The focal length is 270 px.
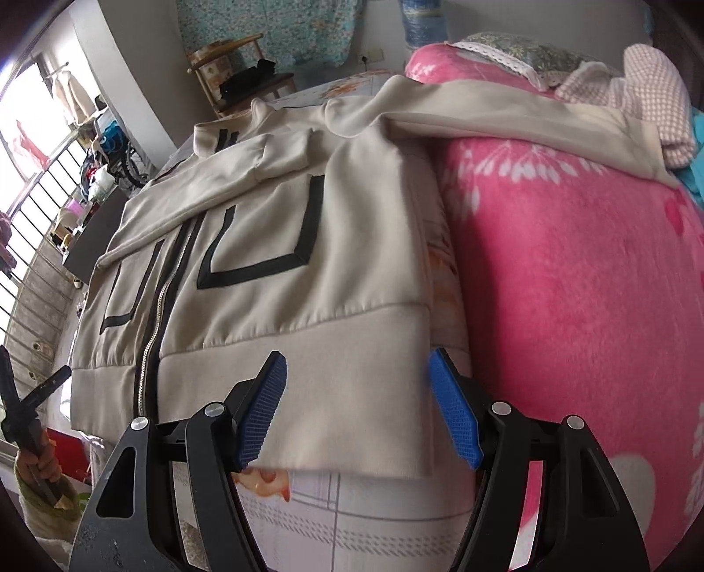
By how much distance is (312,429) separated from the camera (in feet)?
0.404

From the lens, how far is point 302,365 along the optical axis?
0.141 meters

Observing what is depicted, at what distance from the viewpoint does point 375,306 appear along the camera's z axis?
0.142 meters

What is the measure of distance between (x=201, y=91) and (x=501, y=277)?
6.881 ft

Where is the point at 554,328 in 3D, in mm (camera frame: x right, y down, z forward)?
(102, 21, 112)

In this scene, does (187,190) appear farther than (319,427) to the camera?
Yes

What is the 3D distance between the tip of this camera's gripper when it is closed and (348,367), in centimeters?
0.7

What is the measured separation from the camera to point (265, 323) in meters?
0.159

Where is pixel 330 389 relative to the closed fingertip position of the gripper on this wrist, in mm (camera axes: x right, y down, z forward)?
(-15, 14, 1)

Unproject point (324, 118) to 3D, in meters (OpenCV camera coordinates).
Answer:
(-0.046, -0.235, 0.318)

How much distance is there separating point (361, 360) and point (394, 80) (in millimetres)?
351

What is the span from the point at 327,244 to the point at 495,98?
0.262 meters

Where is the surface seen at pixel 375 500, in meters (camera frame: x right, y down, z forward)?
(0.009, 0.103, 0.102)

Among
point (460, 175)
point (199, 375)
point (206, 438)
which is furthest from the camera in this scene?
point (460, 175)

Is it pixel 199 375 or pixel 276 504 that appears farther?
pixel 199 375

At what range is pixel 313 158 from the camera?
0.257 metres

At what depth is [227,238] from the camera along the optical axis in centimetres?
20.9

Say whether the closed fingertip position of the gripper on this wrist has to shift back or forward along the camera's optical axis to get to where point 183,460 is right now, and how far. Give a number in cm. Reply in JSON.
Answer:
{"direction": "back", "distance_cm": 7.3}

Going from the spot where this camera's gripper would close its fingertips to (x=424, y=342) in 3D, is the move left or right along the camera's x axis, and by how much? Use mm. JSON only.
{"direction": "right", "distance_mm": 31}

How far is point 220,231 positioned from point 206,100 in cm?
188.9

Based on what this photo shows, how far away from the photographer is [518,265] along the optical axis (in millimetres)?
140

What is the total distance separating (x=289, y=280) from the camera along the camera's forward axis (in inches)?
6.78

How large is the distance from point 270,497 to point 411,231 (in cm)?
18.5

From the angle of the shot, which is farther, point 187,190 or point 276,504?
point 187,190

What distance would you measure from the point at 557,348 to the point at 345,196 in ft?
0.554

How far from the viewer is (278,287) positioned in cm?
17.1

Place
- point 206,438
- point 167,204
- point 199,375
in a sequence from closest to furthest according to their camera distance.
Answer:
point 206,438 → point 199,375 → point 167,204
